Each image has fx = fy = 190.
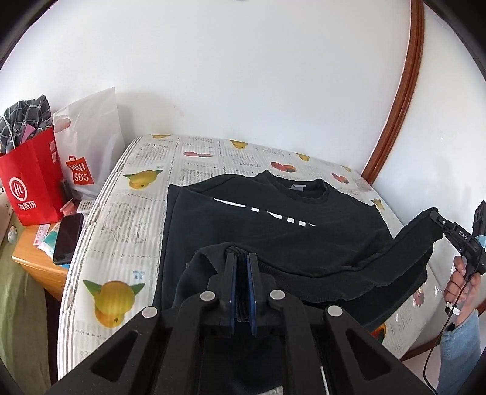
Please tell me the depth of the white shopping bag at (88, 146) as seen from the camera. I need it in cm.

33 cm

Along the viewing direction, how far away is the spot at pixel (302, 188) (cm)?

42 cm

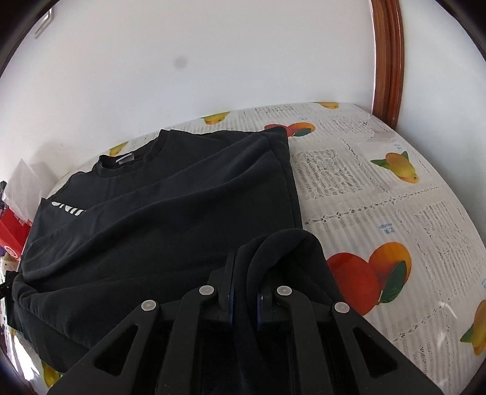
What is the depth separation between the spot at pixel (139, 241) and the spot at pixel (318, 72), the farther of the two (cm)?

16 cm

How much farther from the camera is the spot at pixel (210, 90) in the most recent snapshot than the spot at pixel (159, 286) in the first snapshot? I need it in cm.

12 cm

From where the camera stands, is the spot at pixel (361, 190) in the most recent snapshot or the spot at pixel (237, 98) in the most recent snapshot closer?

the spot at pixel (361, 190) in the most recent snapshot

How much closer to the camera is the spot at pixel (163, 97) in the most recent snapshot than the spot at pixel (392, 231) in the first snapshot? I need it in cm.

14 cm

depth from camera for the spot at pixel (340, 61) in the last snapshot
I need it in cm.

27 cm

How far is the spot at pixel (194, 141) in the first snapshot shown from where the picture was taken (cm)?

49 cm

